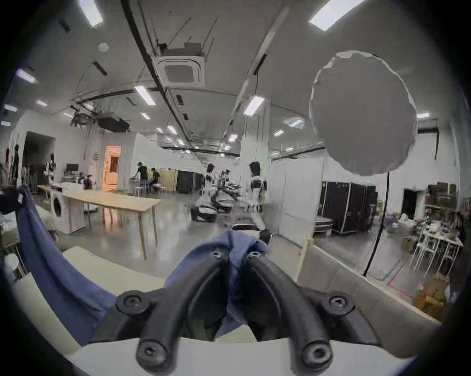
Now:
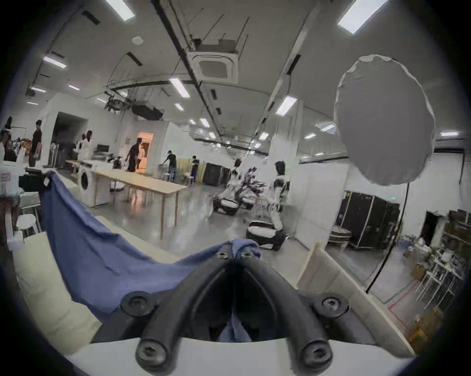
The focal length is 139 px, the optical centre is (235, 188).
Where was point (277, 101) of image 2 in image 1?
[244, 101]
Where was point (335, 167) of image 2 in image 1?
[309, 161]
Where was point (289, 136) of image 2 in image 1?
[259, 135]
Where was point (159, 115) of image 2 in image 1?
[126, 126]
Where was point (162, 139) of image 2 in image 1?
[130, 151]
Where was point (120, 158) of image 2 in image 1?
[90, 176]
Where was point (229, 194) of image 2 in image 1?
[205, 201]
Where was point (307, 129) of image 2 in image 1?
[275, 126]
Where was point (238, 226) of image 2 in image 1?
[220, 231]
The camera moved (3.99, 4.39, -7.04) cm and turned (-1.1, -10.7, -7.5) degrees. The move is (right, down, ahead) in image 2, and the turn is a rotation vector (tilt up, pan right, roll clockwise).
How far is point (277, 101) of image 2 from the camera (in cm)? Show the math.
Same point in image 1: (244, 101)
Lens distortion: too large to triangulate
Depth by eye ≈ 570.7 cm
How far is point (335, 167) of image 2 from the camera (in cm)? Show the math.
Same point in image 1: (309, 161)
Lens distortion: too large to triangulate
Depth by eye ≈ 212.7 cm
